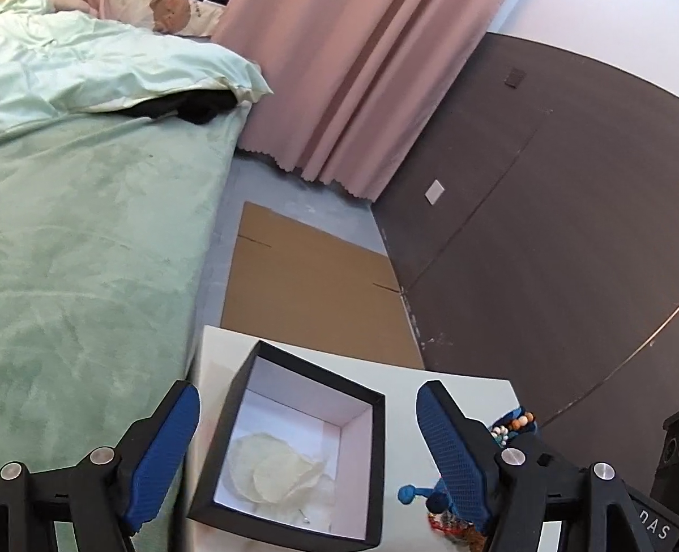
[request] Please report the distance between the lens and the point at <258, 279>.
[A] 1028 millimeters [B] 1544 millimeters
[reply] [A] 1028 millimeters
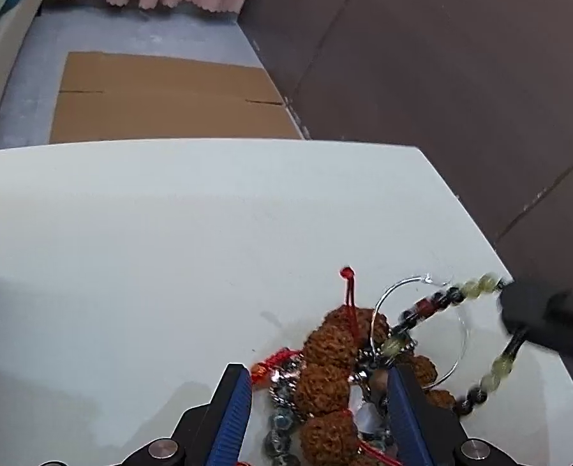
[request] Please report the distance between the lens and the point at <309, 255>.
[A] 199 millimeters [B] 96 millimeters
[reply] [A] 199 millimeters
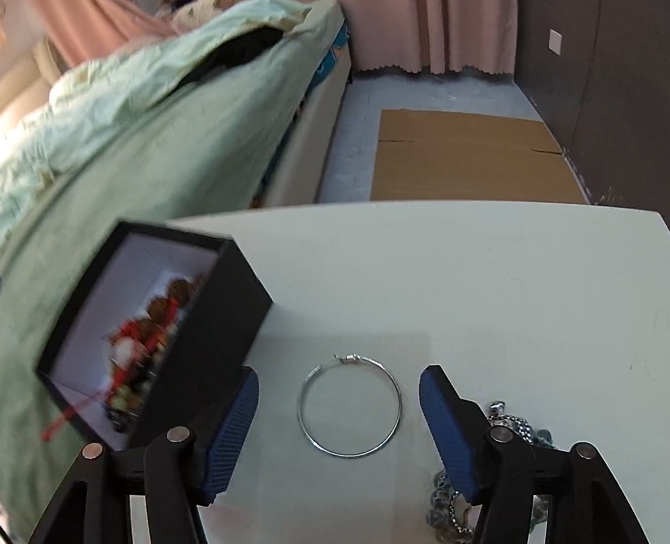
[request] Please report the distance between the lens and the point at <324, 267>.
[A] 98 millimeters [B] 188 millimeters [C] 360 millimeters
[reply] [B] 188 millimeters
